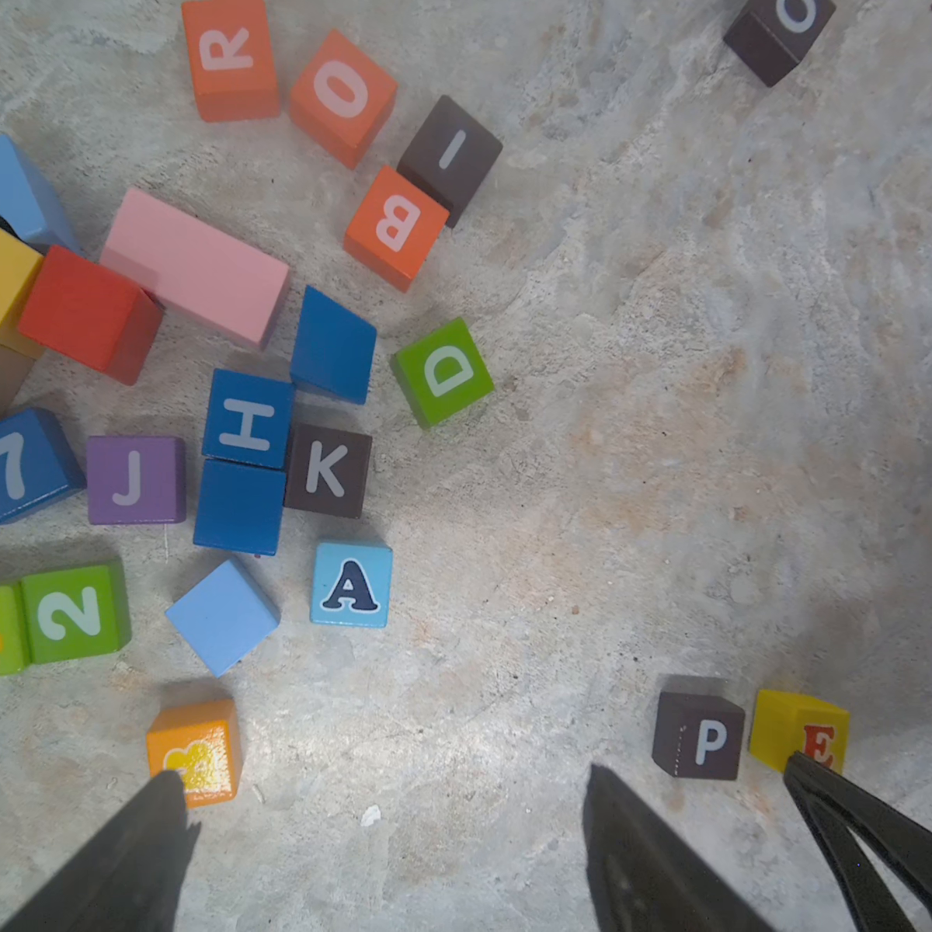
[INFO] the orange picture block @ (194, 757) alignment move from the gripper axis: left by 6.8 centimeters and down by 7.2 centimeters
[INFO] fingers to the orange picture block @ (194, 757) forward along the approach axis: 6.0 centimeters
